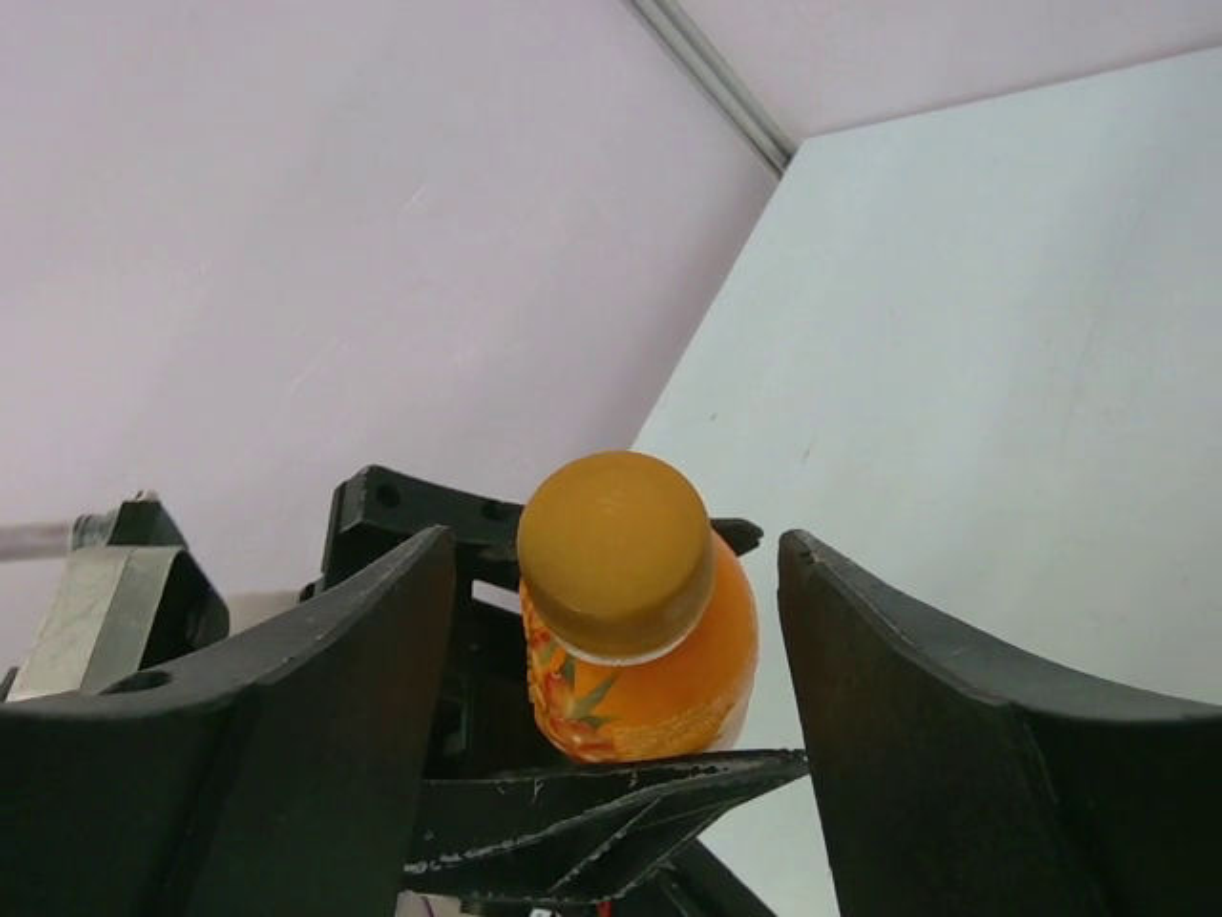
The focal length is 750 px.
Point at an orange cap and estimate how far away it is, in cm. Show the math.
Location: (613, 533)
Endpoints: (615, 451), (615, 660)
Size in pixels = 660 - 451 = 209 px
Physical size ≈ 4.3 cm
Depth = focal length * physical size / size in pixels = 750 * 4.3 / 209 = 15.4 cm
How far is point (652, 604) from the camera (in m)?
0.15
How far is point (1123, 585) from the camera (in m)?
0.42
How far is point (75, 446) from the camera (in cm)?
61.9
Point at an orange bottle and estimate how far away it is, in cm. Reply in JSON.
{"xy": [638, 606], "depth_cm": 14.5}
